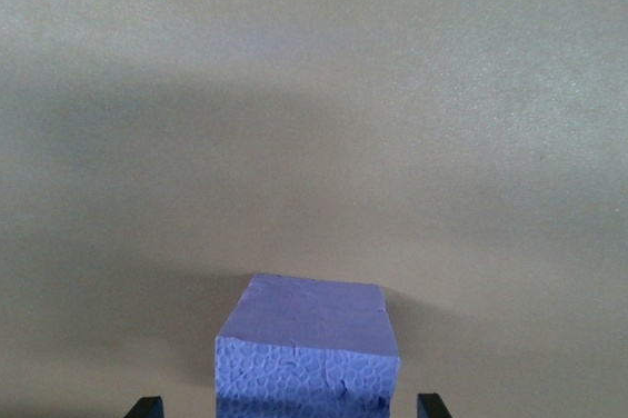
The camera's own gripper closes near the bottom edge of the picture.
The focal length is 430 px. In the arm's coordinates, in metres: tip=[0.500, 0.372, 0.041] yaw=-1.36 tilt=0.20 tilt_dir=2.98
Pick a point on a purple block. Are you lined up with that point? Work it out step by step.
Purple block: pixel (307, 364)
Spot straight below the gripper: (292, 400)
Error right in the picture ≈ 0.008 m
Error up in the picture ≈ 0.029 m
Picture right, in the arm's axes = (cos(yaw), sin(yaw)) = (cos(-1.36), sin(-1.36)) = (0.209, -0.978)
Picture up, in the arm's axes = (-sin(yaw), cos(yaw)) = (0.978, 0.209)
Move = error right × picture right + error up × picture up = 0.008 × (0.209, -0.978) + 0.029 × (0.978, 0.209) = (0.030, -0.002) m
Target = tip + move = (0.500, 0.372) + (0.030, -0.002) = (0.530, 0.370) m
Length of the move = √(0.030² + (-0.002)²) = 0.030 m
Lined up (within 0.02 m)? 0.030 ≥ 0.02, so no
